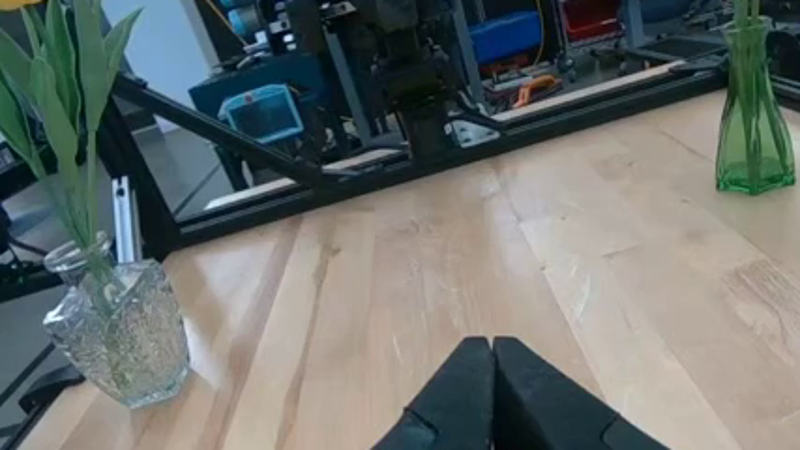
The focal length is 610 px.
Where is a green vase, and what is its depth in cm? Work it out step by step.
Position in the image: (757, 169)
Edges: (739, 29), (757, 193)
Apparent span = sqrt((757 - 739)^2 + (193 - 29)^2) = 165 px
Real span ≈ 12.5 cm
Depth = focal length * real span / apparent span = 610 * 12.5 / 165 = 46.2 cm
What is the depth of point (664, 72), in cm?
77.9
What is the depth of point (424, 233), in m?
0.59
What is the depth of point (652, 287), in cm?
40.4
